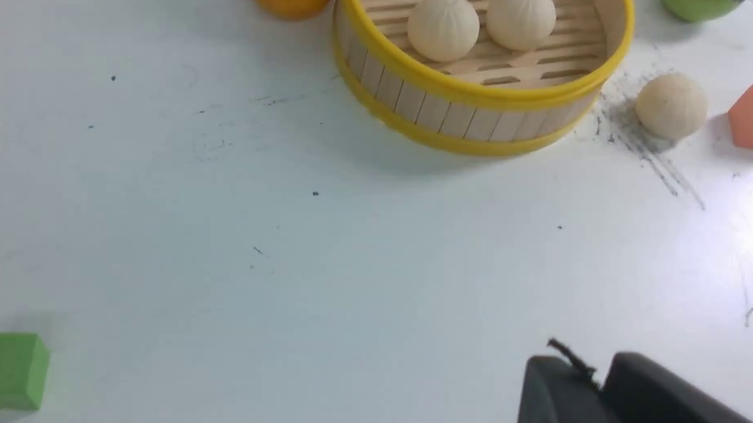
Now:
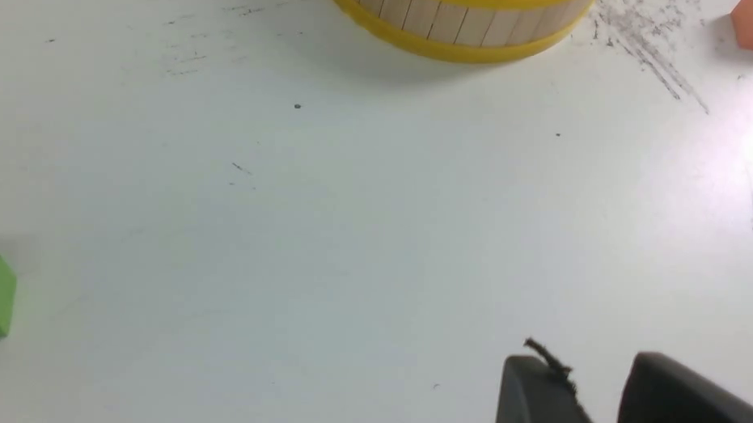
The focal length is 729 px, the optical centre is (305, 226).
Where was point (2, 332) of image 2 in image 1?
[34, 406]
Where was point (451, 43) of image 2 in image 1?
[461, 138]
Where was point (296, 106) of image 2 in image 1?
[314, 193]
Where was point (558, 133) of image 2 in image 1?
[560, 226]
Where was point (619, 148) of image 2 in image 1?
[618, 241]
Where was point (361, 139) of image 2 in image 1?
[374, 227]
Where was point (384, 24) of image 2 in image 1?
[398, 118]
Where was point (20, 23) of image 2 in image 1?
[62, 108]
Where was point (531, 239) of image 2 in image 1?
[533, 329]
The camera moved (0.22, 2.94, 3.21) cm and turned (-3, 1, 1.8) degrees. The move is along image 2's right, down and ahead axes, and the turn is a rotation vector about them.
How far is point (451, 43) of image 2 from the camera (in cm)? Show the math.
Same point in image 1: (461, 138)
Lens distortion: small
Without the rotation = (461, 138) rotated by (3, -1, -1.8) degrees = (445, 95)
Shift in y = 95 - 43 = 52 px
Pixels from centre = 95 - 226 = -131 px
Depth = (focal length * move down - pixels from centre * move ahead) / shift = (729 * 2.94 - (-131) * 3.21) / 52 = (2143.26 - (-420.51)) / 52 = 2563.77 / 52 = 49.3 cm
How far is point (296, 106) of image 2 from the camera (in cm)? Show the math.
Same point in image 1: (314, 193)
Lens distortion: small
Without the rotation = (314, 193) rotated by (3, -1, -1.8) degrees = (300, 155)
Shift in y = 155 - 106 = 49 px
Pixels from centre = 155 - 226 = -71 px
Depth = (focal length * move down - pixels from centre * move ahead) / shift = (729 * 2.94 - (-71) * 3.21) / 49 = (2143.26 - (-227.91)) / 49 = 2371.17 / 49 = 48.4 cm
